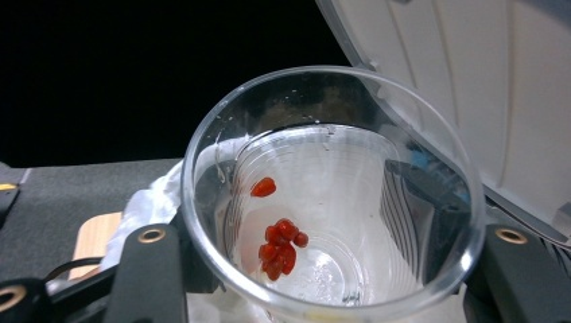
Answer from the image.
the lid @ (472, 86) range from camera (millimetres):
152
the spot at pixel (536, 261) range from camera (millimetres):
61
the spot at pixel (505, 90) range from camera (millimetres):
130
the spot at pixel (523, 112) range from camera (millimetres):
126
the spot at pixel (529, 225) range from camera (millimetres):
161
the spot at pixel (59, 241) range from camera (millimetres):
1080
